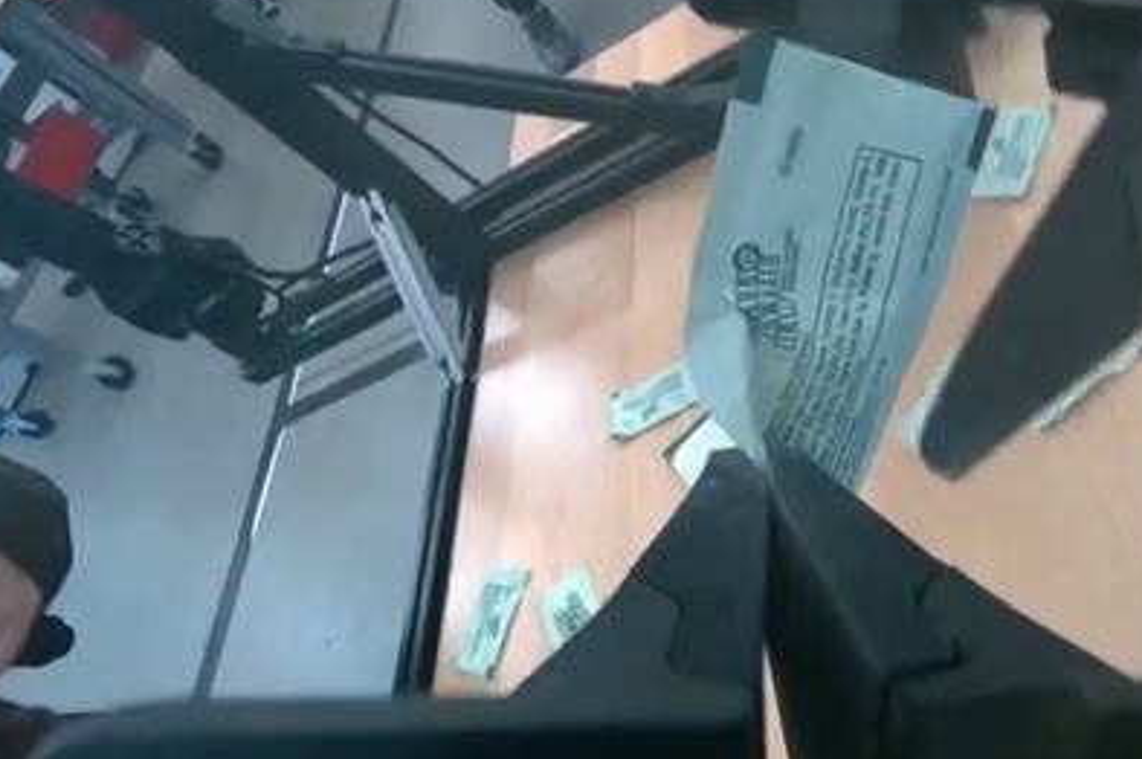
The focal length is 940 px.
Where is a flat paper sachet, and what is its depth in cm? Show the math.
Position in the image: (839, 291)
Opposite edges: (703, 231), (937, 300)
Size in pixels = √((937 - 703)² + (300 - 231)²) = 244 px
Real size ≈ 3.1 cm
Depth = focal length × real size / size in pixels = 940 × 3.1 / 244 = 11.9 cm
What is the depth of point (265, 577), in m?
2.29
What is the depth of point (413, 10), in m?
3.59
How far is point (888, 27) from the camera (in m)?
0.14
